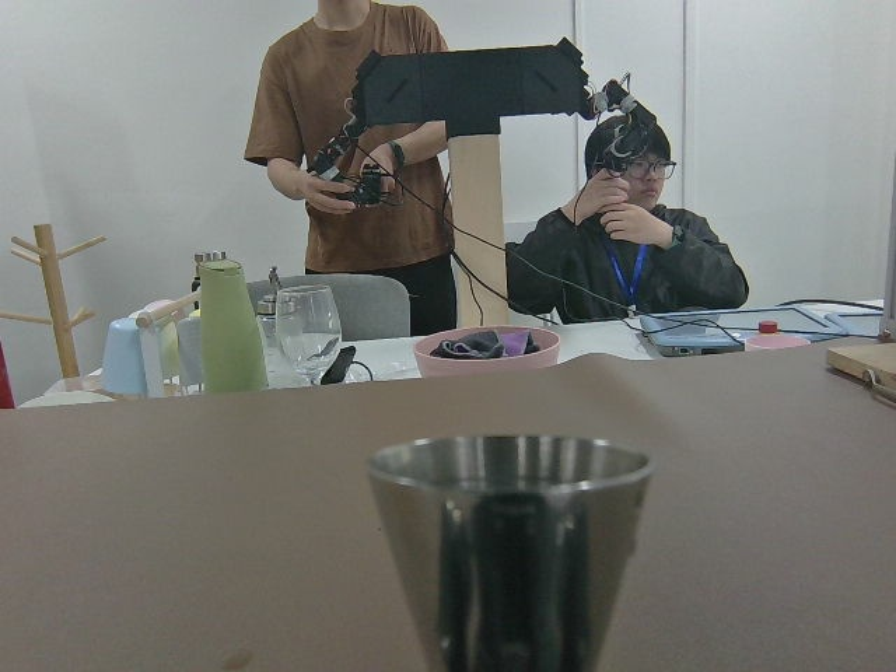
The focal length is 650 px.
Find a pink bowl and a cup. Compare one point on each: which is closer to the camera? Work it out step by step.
Pink bowl: at (430, 364), depth ≈ 80.2 cm
Cup: at (508, 528), depth ≈ 12.7 cm
Comparison: 12.7 < 80.2
Closer: cup
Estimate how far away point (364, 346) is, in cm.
133.0
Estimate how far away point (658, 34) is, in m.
2.537
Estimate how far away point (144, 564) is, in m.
0.365
